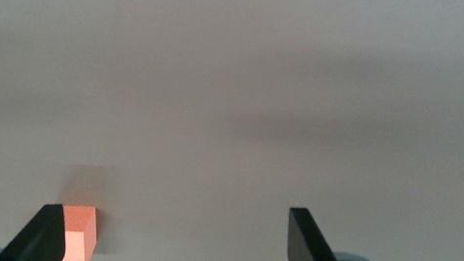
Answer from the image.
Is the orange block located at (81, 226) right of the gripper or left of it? In this image, the orange block located at (81, 226) sits on the gripper's left.
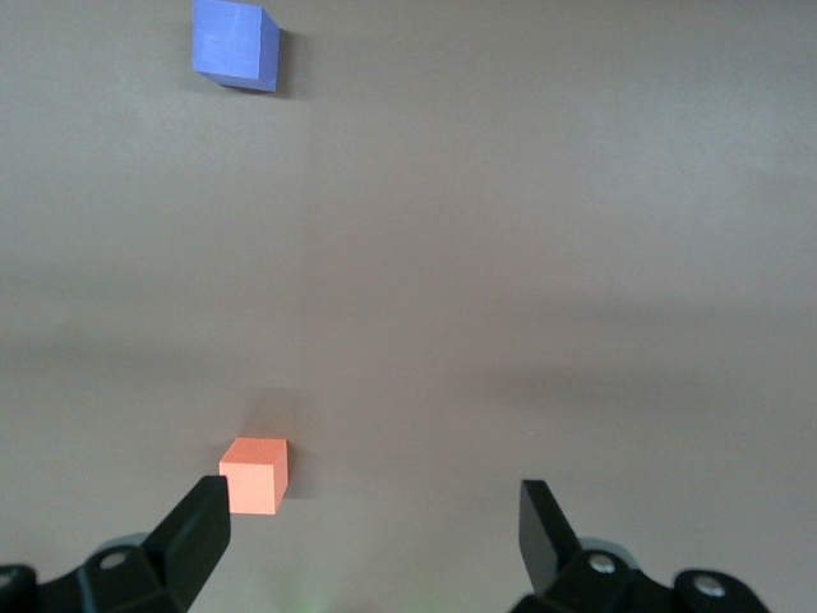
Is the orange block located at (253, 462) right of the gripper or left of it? In this image, the orange block located at (253, 462) sits on the gripper's left.
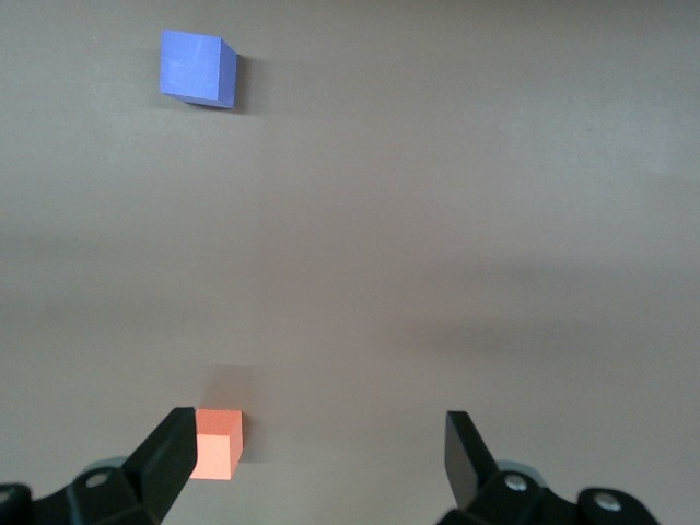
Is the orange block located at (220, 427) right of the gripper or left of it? In this image, the orange block located at (220, 427) sits on the gripper's left.
